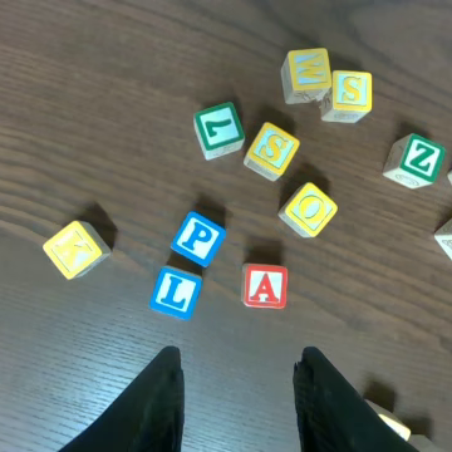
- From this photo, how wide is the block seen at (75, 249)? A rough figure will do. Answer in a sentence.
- I'd put it at 34 mm.
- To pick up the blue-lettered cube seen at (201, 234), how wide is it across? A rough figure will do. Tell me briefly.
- 31 mm or so.
